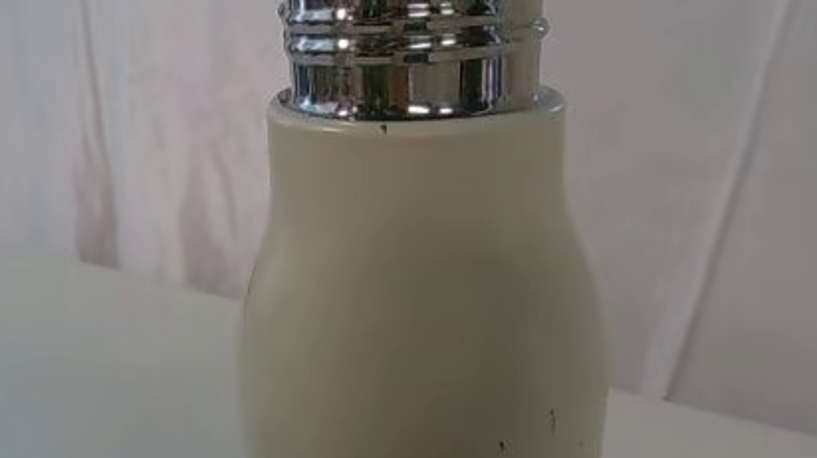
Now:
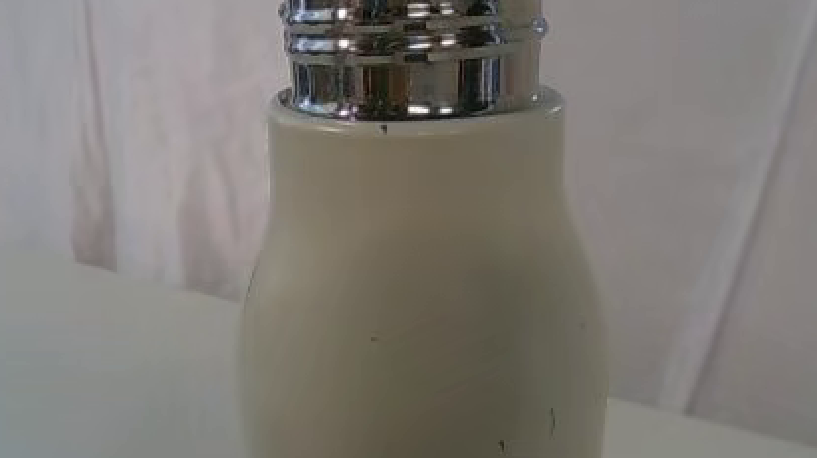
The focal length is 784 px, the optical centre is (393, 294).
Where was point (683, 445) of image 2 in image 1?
[661, 428]
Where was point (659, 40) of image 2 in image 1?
[634, 43]
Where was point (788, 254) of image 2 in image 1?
[759, 246]
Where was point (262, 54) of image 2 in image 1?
[257, 57]
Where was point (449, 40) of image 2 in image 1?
moved
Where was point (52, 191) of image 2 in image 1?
[54, 193]
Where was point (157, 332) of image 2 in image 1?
[161, 329]
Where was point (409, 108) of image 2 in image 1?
moved
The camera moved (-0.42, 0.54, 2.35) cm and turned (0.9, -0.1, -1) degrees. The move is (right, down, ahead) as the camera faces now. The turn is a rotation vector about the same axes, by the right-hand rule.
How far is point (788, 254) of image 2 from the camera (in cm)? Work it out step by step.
In image 1: (759, 246)
Lens distortion: small
Without the rotation = (759, 246) rotated by (-0.9, 0.1, 1) degrees = (761, 265)
Parallax in x = 761 − 788 = -27 px
Pixels from centre = 761 − 393 = 368 px
Depth = (focal length × move right − pixels from centre × move ahead) / parallax = (784 × (-0.42) − 368 × 2.35) / (-27) = (-329.28 − 864.8) / (-27) = -1194.08 / (-27) = 44.2 cm
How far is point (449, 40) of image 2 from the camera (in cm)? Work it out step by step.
In image 1: it moved, so can't triangulate
Depth ≈ 10.9 cm
